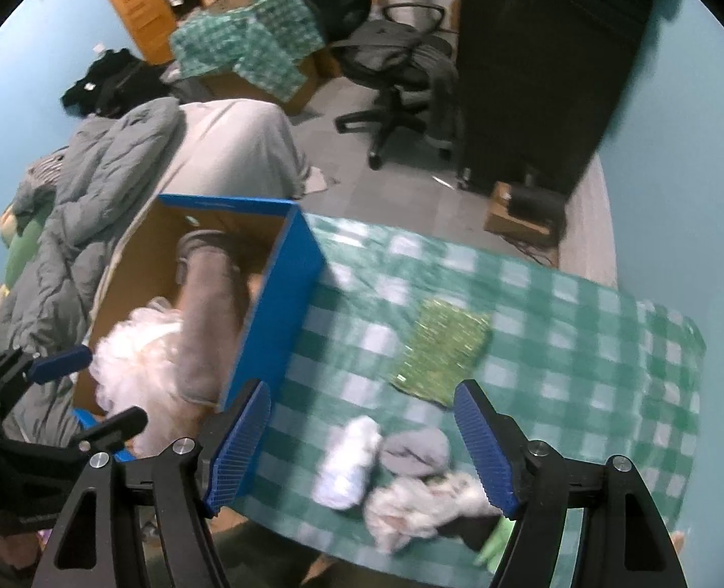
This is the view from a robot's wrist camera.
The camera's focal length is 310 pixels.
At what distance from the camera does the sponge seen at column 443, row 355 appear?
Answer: about 30.6 cm
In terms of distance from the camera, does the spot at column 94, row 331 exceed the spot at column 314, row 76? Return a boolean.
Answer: false
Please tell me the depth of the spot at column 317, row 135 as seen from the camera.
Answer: about 147.9 cm
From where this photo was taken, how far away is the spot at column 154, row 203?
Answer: about 33.3 cm
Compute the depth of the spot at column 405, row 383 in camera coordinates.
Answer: about 30.3 cm
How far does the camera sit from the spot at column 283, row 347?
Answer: about 32.1 cm
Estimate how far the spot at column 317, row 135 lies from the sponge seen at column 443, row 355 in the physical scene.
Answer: about 150.2 cm
